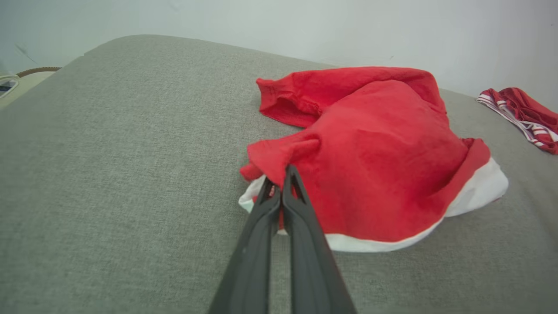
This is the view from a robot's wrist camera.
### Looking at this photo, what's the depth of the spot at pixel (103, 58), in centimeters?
27.7 cm

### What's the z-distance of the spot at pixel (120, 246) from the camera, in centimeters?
13.2 cm

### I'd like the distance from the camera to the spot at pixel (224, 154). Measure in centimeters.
18.6 cm

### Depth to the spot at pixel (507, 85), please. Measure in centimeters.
56.0 cm

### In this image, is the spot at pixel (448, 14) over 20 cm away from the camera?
yes

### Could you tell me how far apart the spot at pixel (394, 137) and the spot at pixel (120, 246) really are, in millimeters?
192 mm

